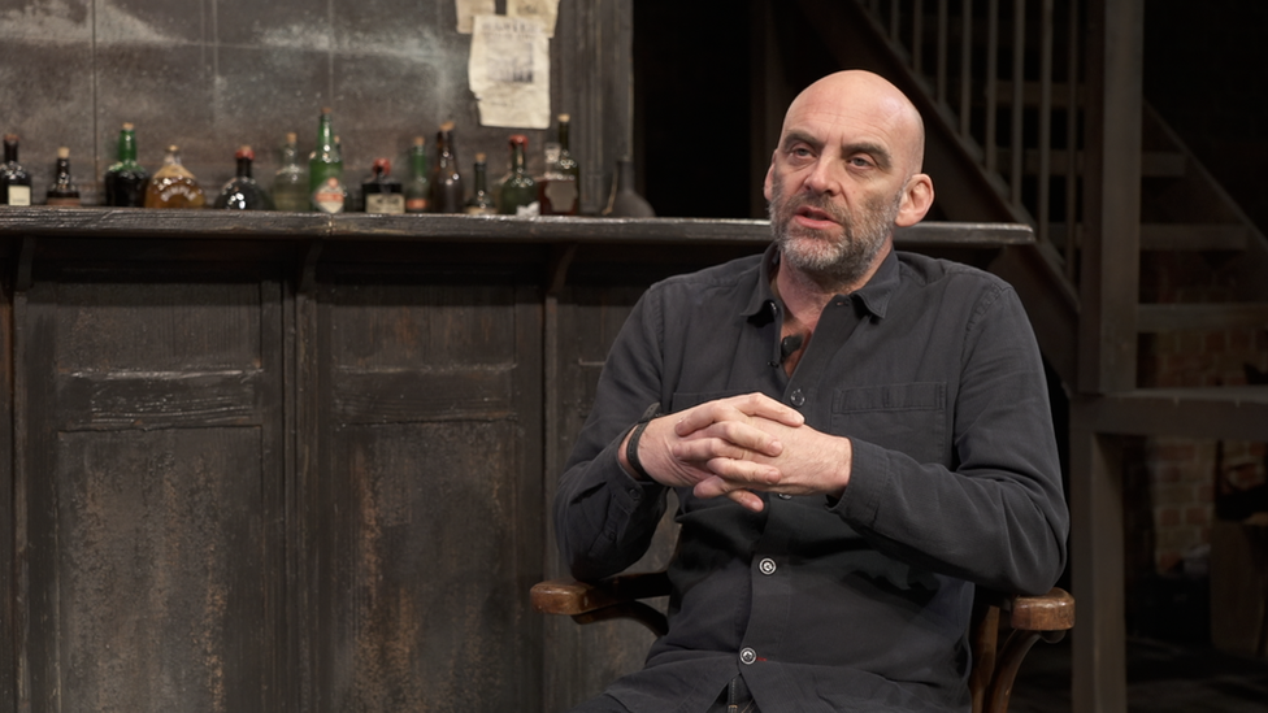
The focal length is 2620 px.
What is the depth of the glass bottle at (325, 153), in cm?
702.3
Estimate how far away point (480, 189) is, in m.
7.234
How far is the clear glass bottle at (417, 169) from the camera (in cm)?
727.0
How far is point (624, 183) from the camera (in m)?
7.348
